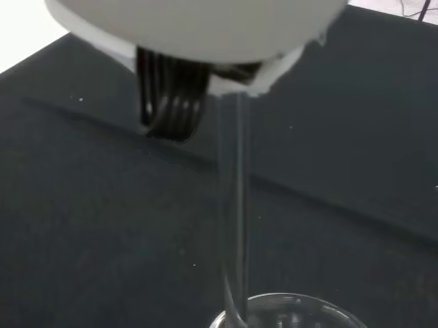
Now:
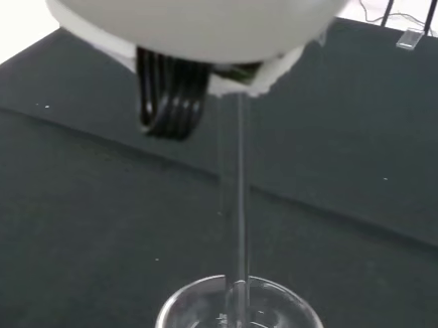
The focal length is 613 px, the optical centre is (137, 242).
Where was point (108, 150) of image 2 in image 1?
[143, 147]
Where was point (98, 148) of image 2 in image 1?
[133, 144]
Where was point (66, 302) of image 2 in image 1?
[99, 307]
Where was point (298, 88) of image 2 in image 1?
[344, 85]
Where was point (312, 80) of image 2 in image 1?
[359, 78]
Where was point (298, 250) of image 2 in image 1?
[344, 259]
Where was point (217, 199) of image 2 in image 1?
[258, 202]
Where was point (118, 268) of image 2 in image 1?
[153, 272]
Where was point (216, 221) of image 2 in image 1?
[257, 226]
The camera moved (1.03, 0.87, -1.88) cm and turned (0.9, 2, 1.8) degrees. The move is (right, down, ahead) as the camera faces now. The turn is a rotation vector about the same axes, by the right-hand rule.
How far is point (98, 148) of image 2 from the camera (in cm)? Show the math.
In image 1: (133, 144)
Lens distortion: small
With the camera's turn undone = (133, 144) rotated by (-0.9, -2, -1.8) degrees = (109, 154)
Parallax in x = 109 - 98 = 11 px
Pixels from centre = 109 - 137 = -28 px
Depth = (focal length * move right - pixels from centre * move ahead) / parallax = (613 * 1.03 - (-28) * (-1.88)) / 11 = (631.39 - 52.64) / 11 = 578.75 / 11 = 52.6 cm
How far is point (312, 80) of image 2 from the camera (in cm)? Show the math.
In image 1: (359, 78)
Lens distortion: small
With the camera's turn undone = (359, 78) rotated by (-0.9, -2, -1.8) degrees = (329, 84)
Parallax in x = 329 - 312 = 17 px
Pixels from centre = 329 - 137 = 192 px
Depth = (focal length * move right - pixels from centre * move ahead) / parallax = (613 * 1.03 - 192 * (-1.88)) / 17 = (631.39 - (-360.96)) / 17 = 992.35 / 17 = 58.4 cm
